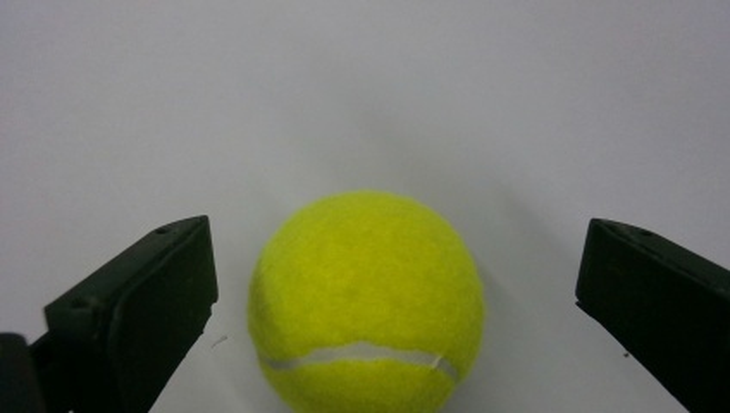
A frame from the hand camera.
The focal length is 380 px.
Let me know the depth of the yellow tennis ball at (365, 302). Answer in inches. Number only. 3.1
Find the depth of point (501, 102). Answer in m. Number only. 0.174
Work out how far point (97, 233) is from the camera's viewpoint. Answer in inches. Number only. 5.8
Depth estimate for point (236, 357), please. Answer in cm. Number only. 13.4
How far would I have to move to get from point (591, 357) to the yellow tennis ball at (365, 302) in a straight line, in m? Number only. 0.108
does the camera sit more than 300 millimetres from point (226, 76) no
